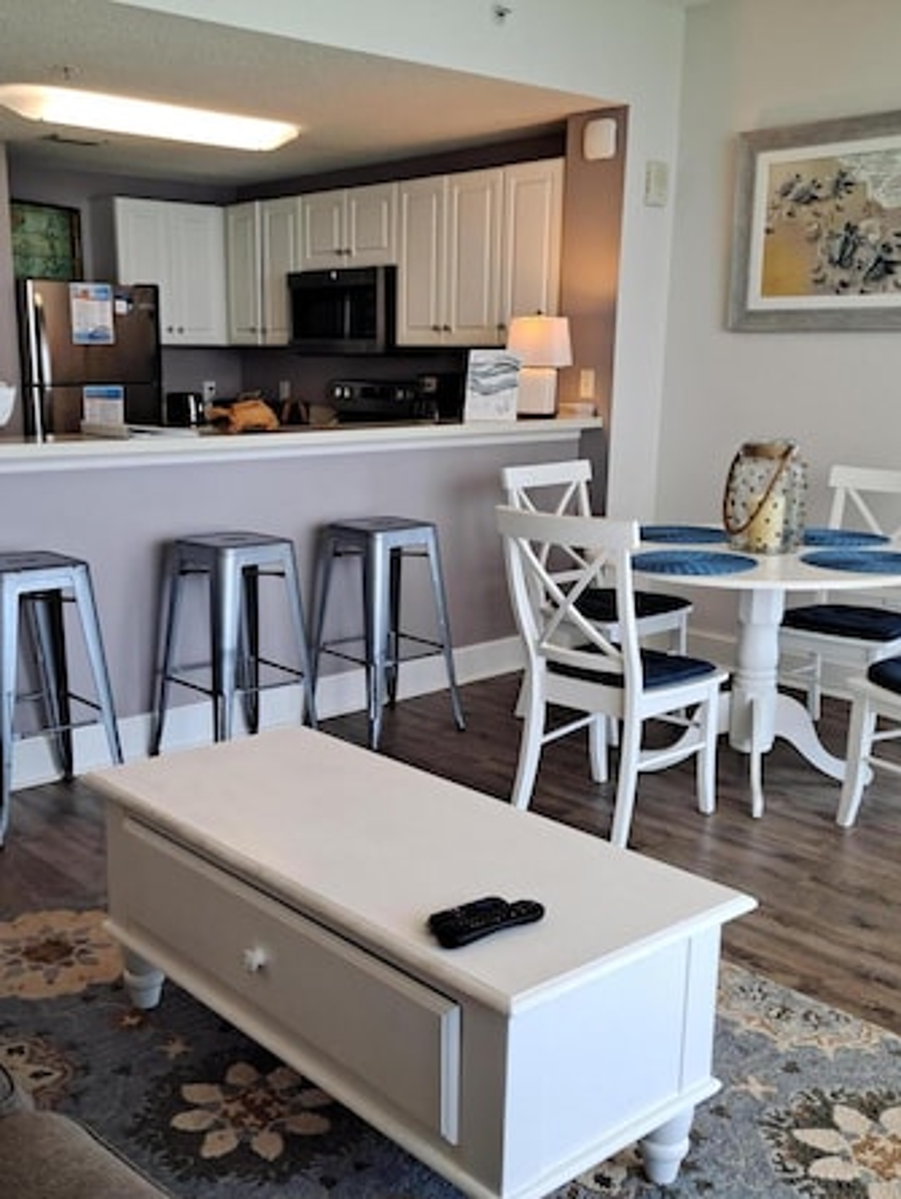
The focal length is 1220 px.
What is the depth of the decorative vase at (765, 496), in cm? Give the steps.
Opposite edges: (765, 440), (764, 554)
True size across the line of sight: about 35.4 cm
Apparent size = sqrt((765 - 764)^2 + (554 - 440)^2) = 114 px
Distance from the camera = focal length * true size / apparent size = 1220 * 35.4 / 114 = 378.8 cm
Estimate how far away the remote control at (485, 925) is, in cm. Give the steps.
Opposite edges: (433, 938), (540, 902)
True size across the line of sight: about 16.3 cm
Apparent size = sqrt((540 - 433)^2 + (938 - 902)^2) = 113 px
Distance from the camera = focal length * true size / apparent size = 1220 * 16.3 / 113 = 176.0 cm
